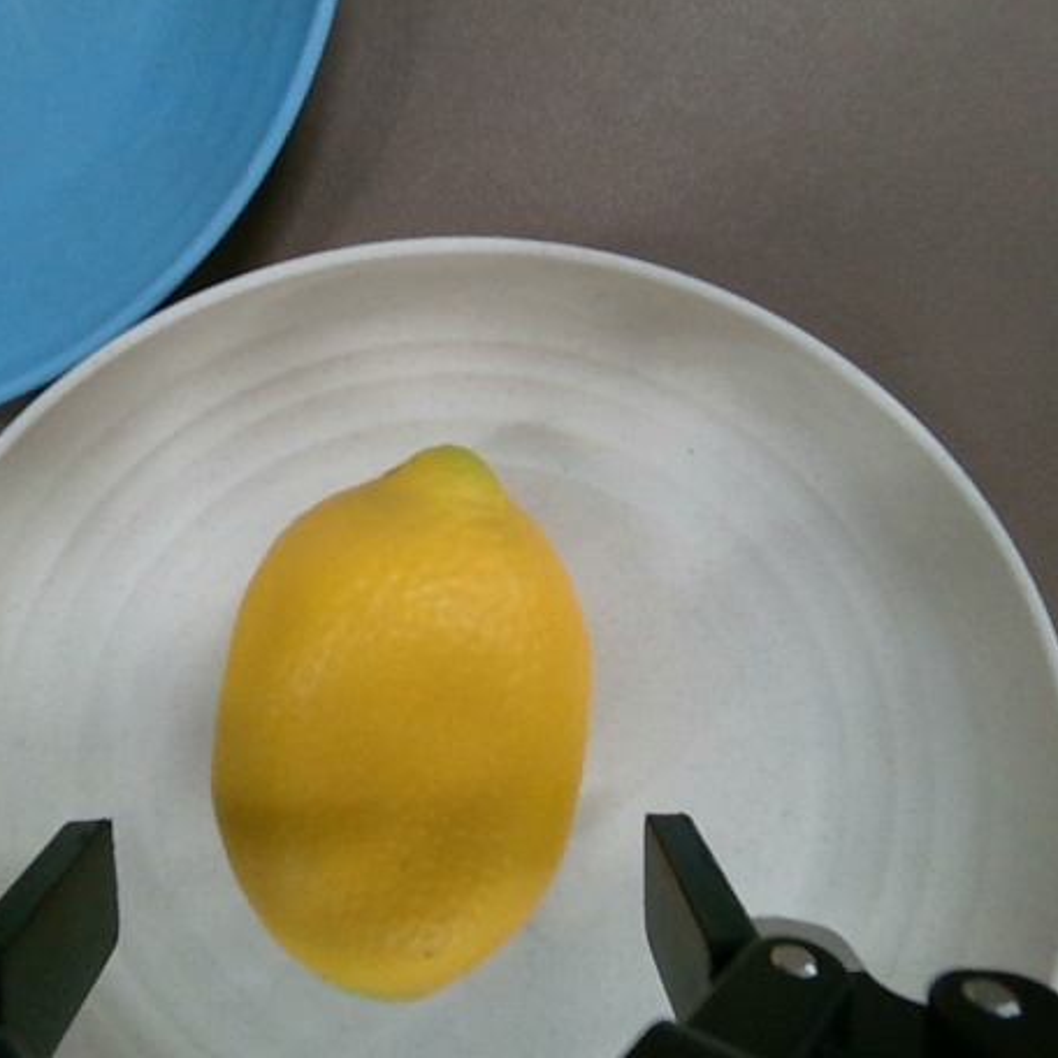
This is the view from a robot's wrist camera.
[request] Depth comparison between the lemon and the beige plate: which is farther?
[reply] The beige plate.
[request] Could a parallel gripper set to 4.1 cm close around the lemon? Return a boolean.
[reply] False
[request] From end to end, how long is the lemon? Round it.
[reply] 9 cm.
